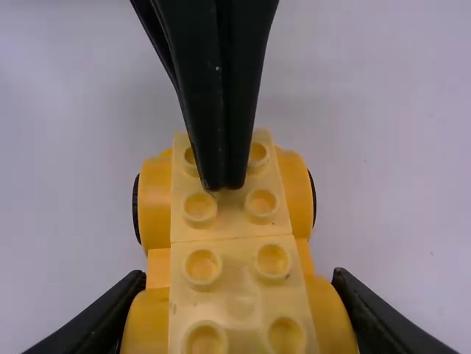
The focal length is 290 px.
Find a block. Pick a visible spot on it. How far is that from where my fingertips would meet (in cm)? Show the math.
Where the fingertips would meet: at (238, 286), depth ≈ 9.5 cm
Block: at (239, 302), depth ≈ 6.3 cm
Ahead = object depth − fingertip depth = 6.3 − 9.5 = -3.2 cm
Right of the fingertips ≈ 0.0 cm
Down from the fingertips ≈ -0.8 cm
Straight-line distance = √(ahead² + right² + down²) = √((-3.2)² + 0.0² + (-0.8)²) = 3.3 cm
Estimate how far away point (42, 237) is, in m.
0.113
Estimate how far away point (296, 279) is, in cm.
6.6
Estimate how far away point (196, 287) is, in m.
0.064
